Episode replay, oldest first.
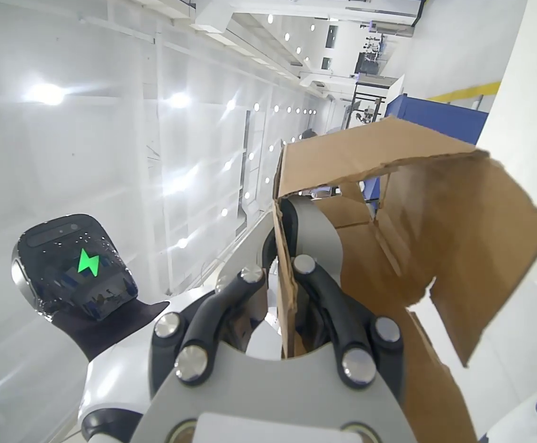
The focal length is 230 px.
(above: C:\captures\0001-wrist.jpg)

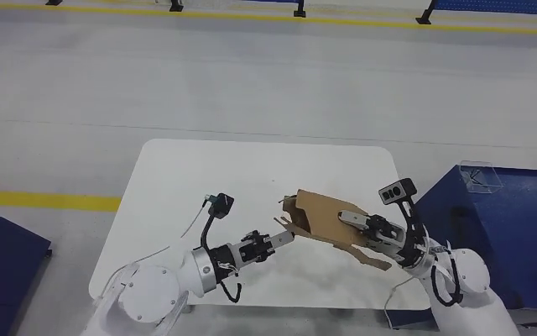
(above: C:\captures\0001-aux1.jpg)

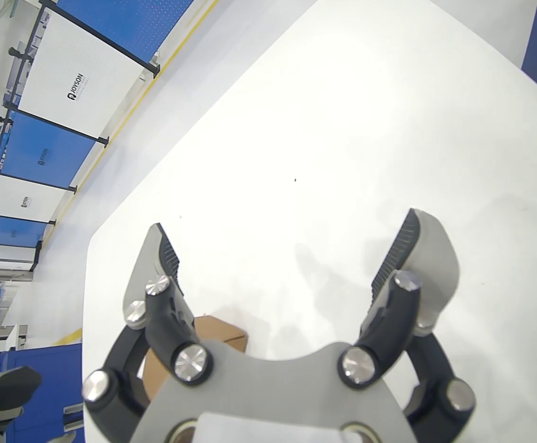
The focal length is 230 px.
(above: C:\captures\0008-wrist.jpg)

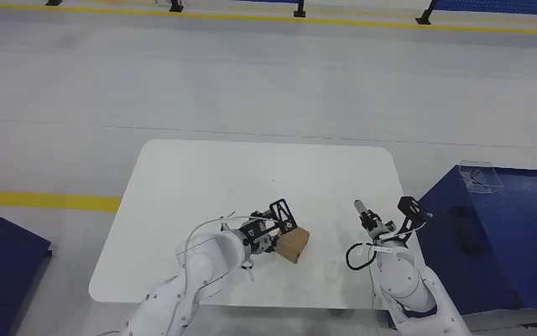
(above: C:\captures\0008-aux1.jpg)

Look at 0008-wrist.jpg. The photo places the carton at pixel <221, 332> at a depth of 0.29 metres.
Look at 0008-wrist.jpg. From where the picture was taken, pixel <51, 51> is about 2.28 metres away.
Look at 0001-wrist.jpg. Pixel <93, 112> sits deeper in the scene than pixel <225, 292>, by 2.99 metres.
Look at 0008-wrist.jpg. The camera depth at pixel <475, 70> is 0.19 metres.
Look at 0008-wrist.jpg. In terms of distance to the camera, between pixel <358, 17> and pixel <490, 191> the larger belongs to pixel <358, 17>.
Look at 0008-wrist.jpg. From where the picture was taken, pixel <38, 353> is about 0.97 metres away.
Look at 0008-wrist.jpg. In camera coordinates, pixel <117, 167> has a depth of 3.05 metres.
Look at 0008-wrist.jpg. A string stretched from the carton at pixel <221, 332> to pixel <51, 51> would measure 3.70 metres.
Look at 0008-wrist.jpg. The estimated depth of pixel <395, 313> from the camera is 0.07 metres.
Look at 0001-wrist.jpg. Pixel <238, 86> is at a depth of 5.52 metres.
